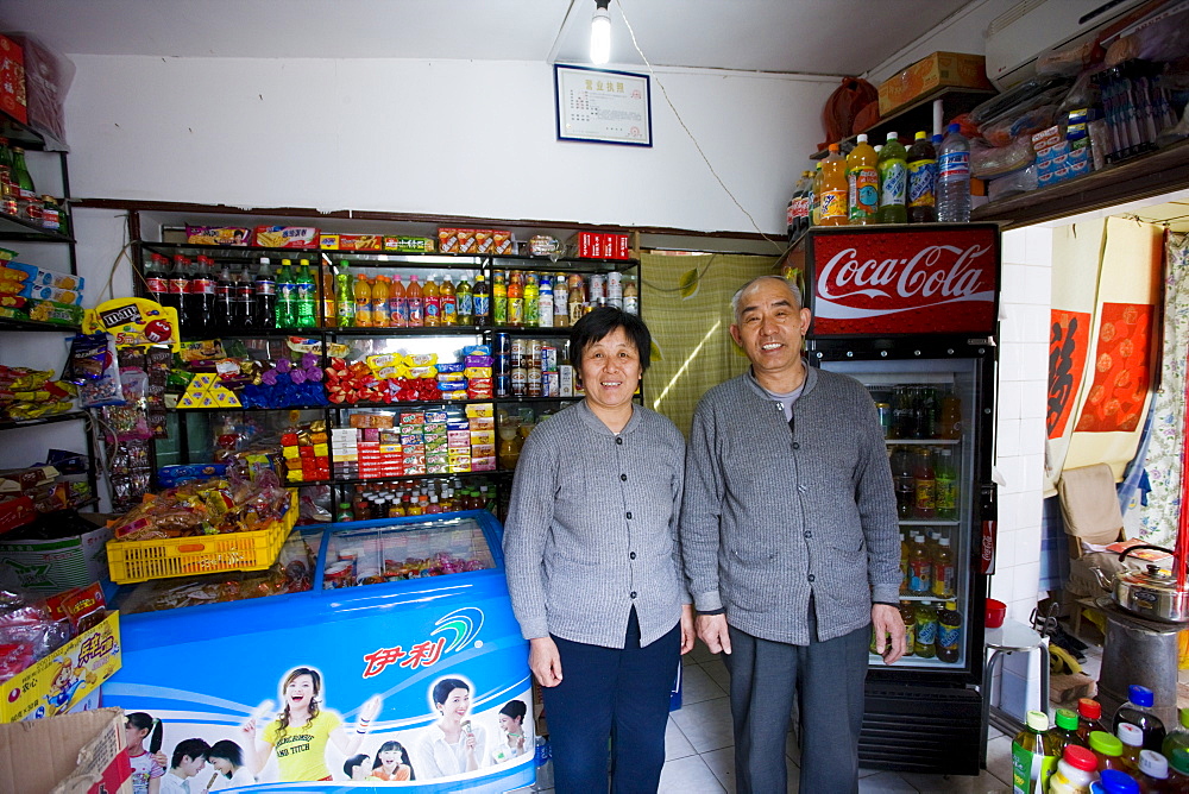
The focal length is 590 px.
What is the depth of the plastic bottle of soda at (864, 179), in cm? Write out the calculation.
Edges: (861, 133), (864, 224)
Real size ~ 39.5 cm
Size in pixels = sqrt((864 - 861)**2 + (224 - 133)**2) = 91 px
Depth = focal length * real size / size in pixels = 590 * 39.5 / 91 = 256.1 cm
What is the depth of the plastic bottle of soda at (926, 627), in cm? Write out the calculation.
Edges: (925, 603), (924, 658)
Real size ~ 23.0 cm
Size in pixels = sqrt((925 - 924)**2 + (658 - 603)**2) = 55 px
Depth = focal length * real size / size in pixels = 590 * 23.0 / 55 = 246.7 cm
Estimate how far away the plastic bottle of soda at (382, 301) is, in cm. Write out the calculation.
Edges: (380, 275), (380, 327)
Real size ~ 28.6 cm
Size in pixels = 327 - 275 = 52 px
Depth = focal length * real size / size in pixels = 590 * 28.6 / 52 = 324.5 cm
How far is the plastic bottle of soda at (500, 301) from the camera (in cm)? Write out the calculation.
Edges: (499, 270), (499, 325)
Real size ~ 31.5 cm
Size in pixels = 325 - 270 = 55 px
Depth = focal length * real size / size in pixels = 590 * 31.5 / 55 = 337.9 cm
